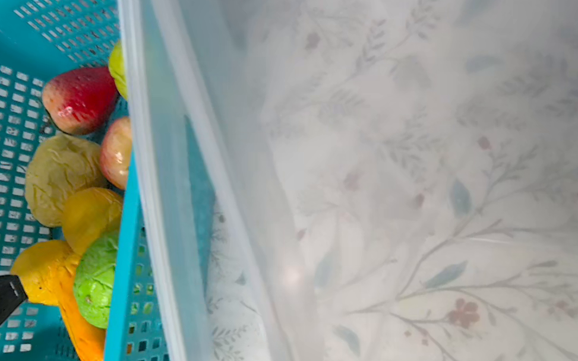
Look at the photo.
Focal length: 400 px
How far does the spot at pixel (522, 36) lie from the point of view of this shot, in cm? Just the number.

24.4

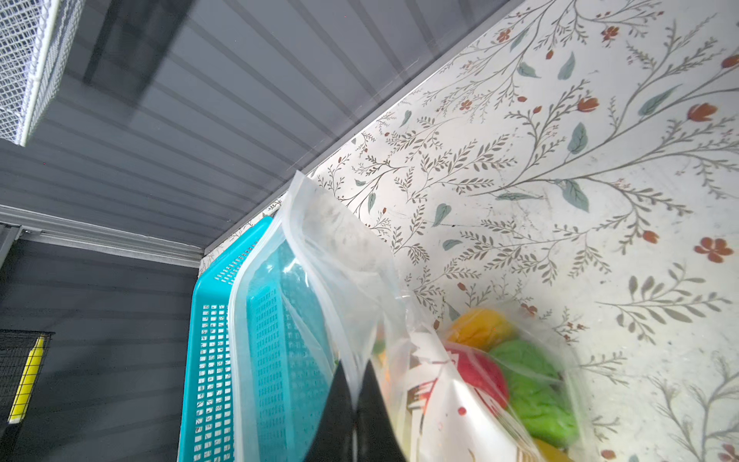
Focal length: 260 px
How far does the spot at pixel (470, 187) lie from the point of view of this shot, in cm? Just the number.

31.5

